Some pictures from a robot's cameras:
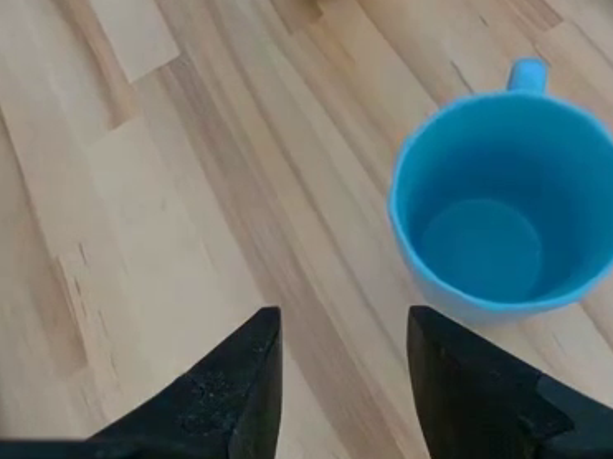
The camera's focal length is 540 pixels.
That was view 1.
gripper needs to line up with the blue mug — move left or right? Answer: right
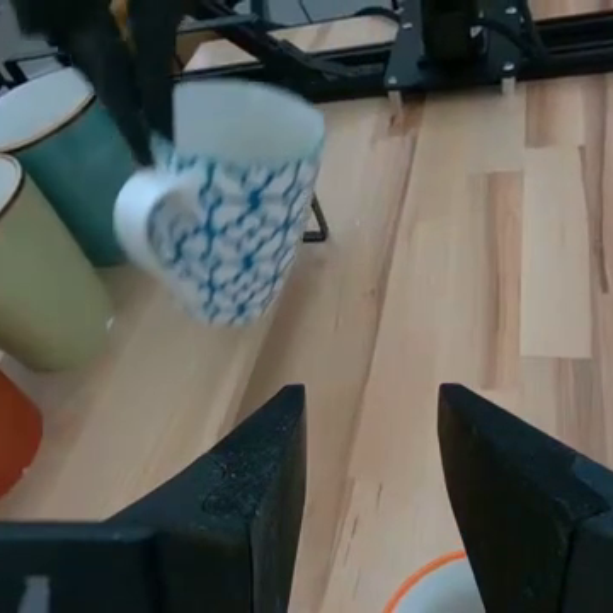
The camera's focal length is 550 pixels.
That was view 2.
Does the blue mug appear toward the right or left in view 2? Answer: left
